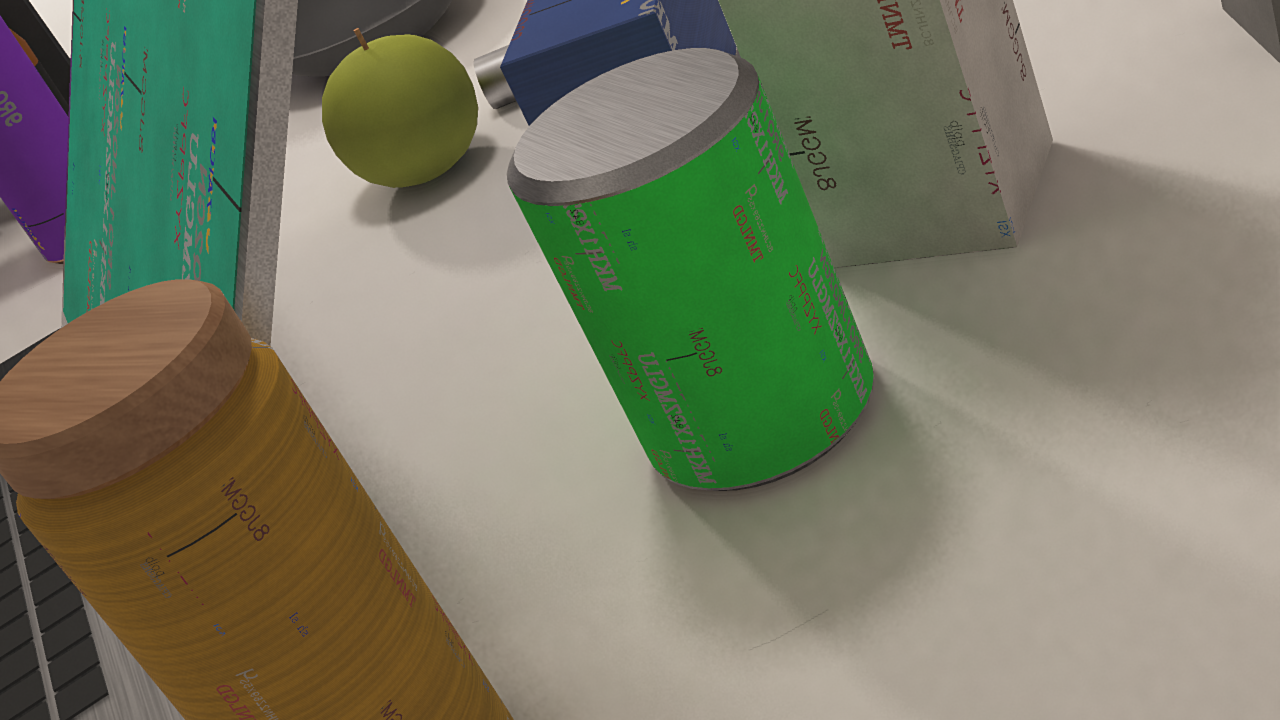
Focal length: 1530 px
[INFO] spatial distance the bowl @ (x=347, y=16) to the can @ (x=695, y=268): 0.633 metres
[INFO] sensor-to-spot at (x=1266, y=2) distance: 0.506 metres
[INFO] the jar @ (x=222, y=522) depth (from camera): 0.311 metres
